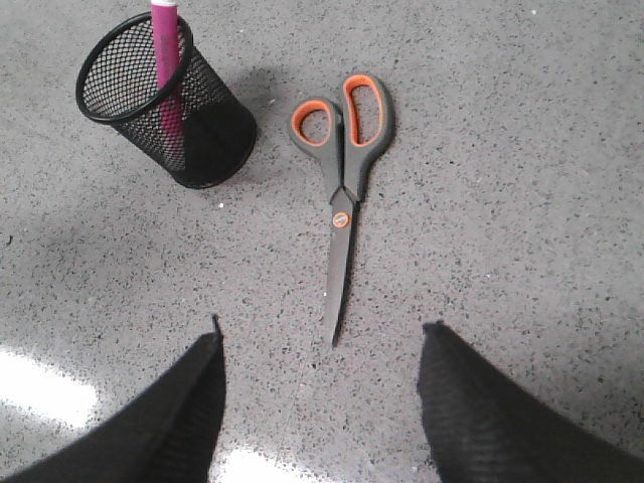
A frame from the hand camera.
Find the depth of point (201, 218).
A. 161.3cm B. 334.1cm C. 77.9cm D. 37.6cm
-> D.
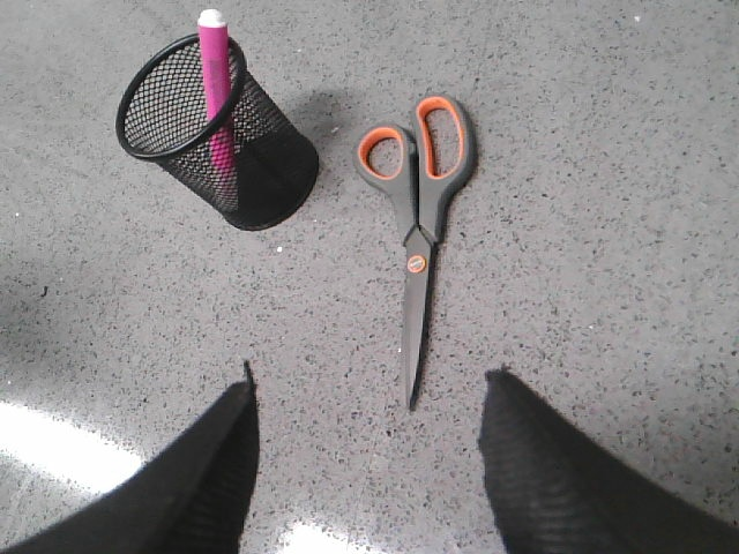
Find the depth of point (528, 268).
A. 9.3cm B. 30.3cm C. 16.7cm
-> B.
